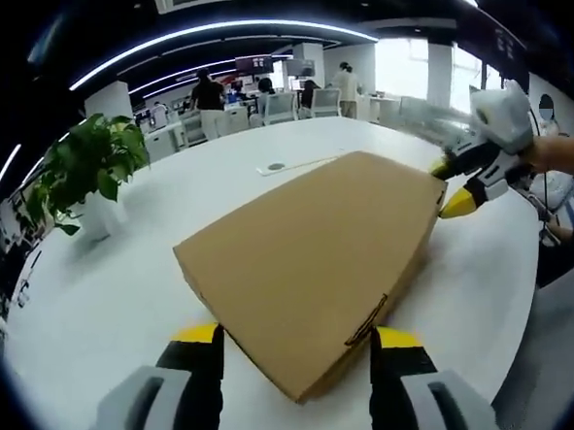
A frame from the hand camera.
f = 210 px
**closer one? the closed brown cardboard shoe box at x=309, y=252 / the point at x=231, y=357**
The closer one is the closed brown cardboard shoe box at x=309, y=252.

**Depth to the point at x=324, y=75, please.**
About 496.9cm from the camera.

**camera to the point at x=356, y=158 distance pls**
The depth is 26.8cm.

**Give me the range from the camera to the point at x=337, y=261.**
It's 12.3cm away.

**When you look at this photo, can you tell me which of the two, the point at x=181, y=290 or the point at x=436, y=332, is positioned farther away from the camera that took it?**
The point at x=181, y=290 is deeper.

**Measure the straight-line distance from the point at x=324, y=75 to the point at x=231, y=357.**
About 656.0cm apart.

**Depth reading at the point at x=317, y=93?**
250.5cm from the camera.

